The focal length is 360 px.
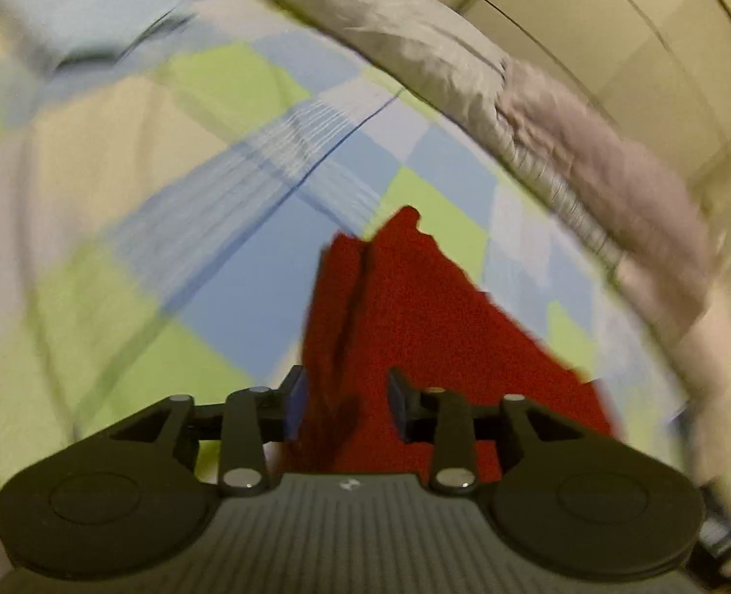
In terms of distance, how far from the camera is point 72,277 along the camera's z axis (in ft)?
0.53

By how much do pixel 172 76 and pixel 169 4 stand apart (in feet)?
0.47

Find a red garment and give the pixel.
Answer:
[405,306]

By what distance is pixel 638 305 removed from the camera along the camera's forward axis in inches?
28.20

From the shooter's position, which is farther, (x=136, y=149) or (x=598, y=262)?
(x=598, y=262)

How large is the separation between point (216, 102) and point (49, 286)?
0.800ft

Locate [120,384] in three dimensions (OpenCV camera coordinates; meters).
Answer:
(-0.131, 0.048, 0.159)

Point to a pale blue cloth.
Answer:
(64, 28)

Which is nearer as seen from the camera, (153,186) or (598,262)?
(153,186)

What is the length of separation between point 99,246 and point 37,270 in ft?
0.15

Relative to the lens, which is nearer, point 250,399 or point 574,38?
point 250,399

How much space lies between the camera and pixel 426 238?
34.0 centimetres

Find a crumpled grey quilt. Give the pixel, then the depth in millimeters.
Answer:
(430, 52), 520 millimeters

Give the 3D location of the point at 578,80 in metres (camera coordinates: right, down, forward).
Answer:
(1.219, -1.202, 1.519)

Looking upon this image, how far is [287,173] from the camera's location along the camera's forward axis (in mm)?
312

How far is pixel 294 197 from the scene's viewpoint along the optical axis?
303 mm

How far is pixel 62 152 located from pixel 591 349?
718 millimetres

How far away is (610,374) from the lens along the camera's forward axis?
21.21 inches

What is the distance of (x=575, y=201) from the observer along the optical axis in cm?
64.6

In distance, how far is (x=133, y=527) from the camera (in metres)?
0.04
